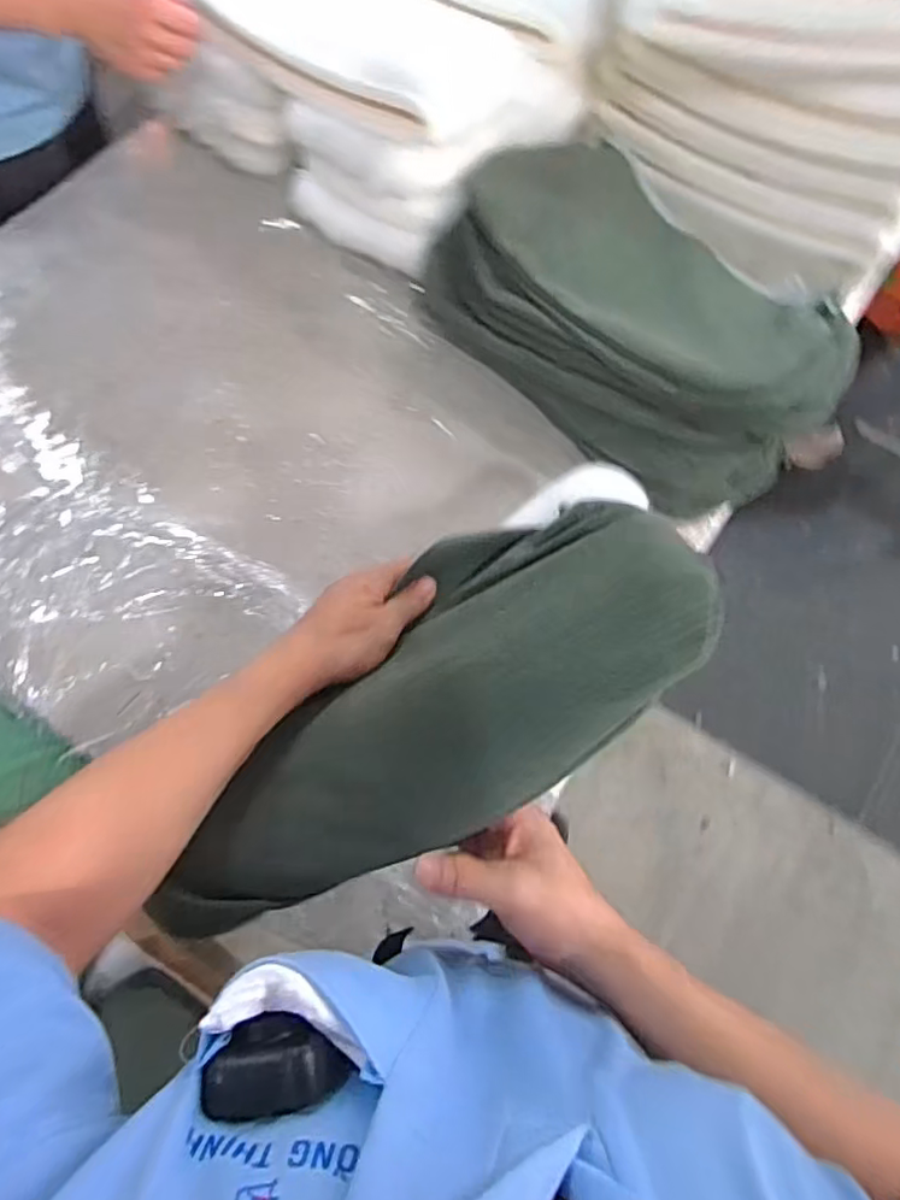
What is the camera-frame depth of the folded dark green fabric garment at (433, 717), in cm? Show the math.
Edge pixels: (170, 935), (662, 518)
Actual span across the view ≈ 44.1 cm
Apparent span = √((662 − 170)² + (935 − 518)²) = 645 px
Focal length ≈ 680 px
Distance from the camera = focal length × actual span ÷ apparent span = 680 × 44.1 ÷ 645 = 46.5 cm
